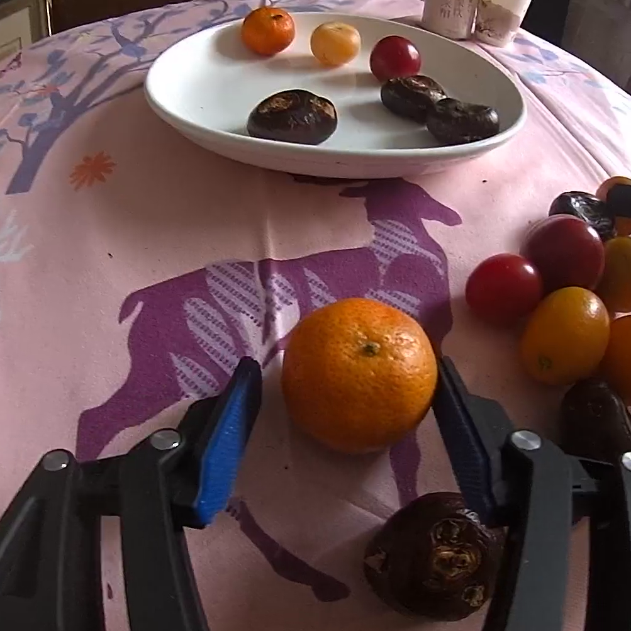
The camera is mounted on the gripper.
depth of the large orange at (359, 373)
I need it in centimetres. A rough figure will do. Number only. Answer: 10
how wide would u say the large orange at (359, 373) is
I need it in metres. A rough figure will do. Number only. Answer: 0.04
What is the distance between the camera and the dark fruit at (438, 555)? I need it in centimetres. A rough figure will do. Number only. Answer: 8
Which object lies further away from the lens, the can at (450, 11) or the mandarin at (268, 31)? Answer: can
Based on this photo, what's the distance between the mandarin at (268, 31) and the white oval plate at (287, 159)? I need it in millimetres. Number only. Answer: 183
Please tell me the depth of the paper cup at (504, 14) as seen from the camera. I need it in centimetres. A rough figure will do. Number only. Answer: 37
